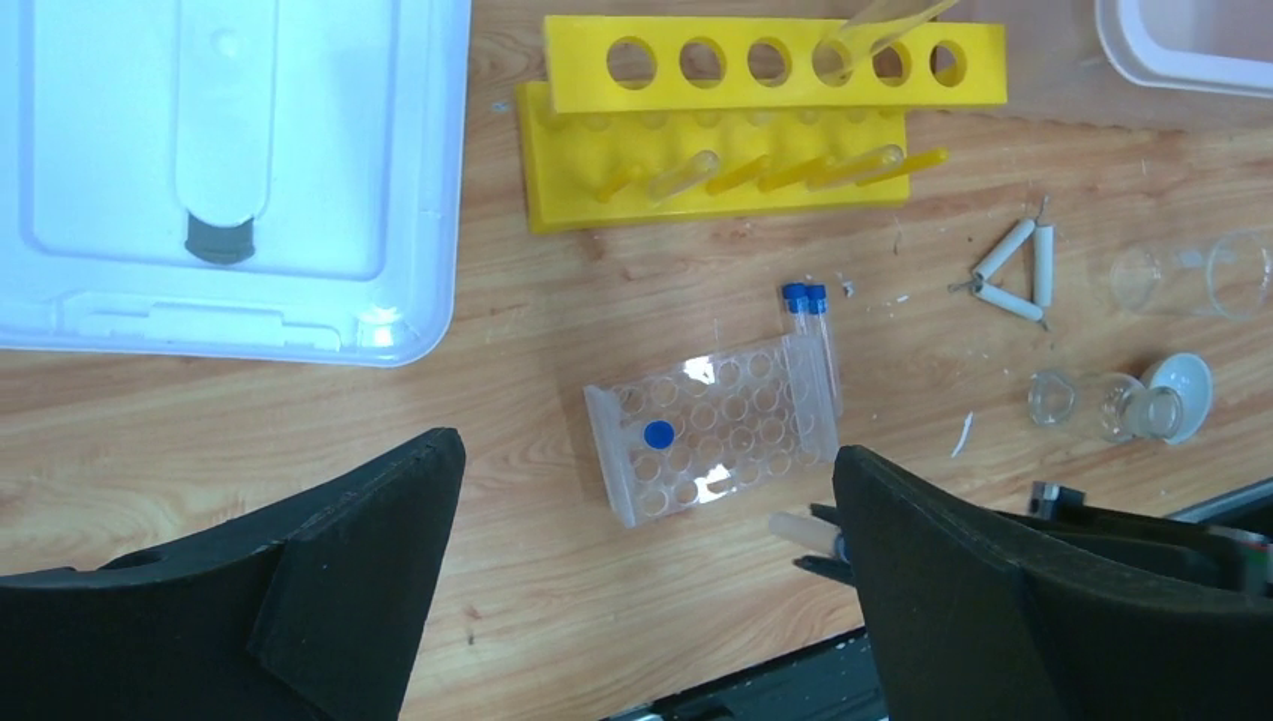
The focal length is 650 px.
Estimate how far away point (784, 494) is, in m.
0.41
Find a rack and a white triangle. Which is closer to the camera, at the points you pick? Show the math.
Rack: pixel (712, 428), depth ≈ 37.8 cm
White triangle: pixel (1015, 272), depth ≈ 44.5 cm
Compare the depths: 37.8 < 44.5
Answer: rack
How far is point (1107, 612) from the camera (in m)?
0.06
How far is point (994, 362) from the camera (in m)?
0.45
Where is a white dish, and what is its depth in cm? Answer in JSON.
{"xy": [1194, 382], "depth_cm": 47.2}
